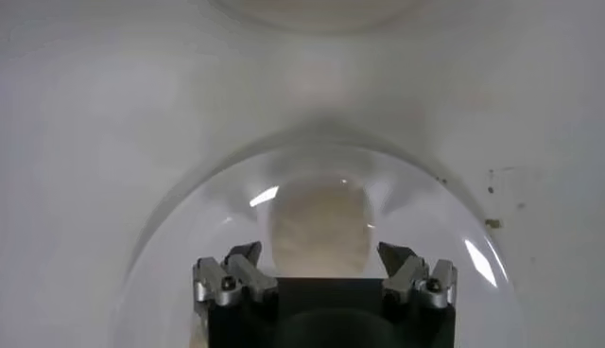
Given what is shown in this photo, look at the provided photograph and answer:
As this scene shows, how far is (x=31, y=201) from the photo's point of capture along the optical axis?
0.829 feet

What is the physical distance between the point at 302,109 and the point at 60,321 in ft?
0.855

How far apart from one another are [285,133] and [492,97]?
19.4cm

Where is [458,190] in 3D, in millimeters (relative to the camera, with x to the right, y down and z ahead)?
(136, 14, 274)

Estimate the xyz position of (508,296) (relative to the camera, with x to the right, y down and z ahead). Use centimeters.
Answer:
(15.8, 9.4, 24.0)

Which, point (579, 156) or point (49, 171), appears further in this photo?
point (579, 156)

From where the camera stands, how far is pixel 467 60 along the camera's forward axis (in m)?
0.286

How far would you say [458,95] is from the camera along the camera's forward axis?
11.11 inches

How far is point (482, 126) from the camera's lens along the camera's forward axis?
0.281 m

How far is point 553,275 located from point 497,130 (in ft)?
0.454

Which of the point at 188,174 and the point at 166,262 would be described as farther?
the point at 188,174

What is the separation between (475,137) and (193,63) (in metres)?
0.260

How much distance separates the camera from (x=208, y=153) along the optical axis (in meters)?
0.263

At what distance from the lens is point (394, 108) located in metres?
0.277

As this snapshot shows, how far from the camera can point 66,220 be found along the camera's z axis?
25.2 centimetres

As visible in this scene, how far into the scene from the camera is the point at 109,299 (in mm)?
248

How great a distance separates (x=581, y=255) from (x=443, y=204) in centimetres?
15.5

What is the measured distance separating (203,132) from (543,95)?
31.4cm

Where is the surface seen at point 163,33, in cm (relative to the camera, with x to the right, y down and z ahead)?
(-12.6, -12.5, 27.1)

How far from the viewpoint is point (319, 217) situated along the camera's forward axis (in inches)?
9.78
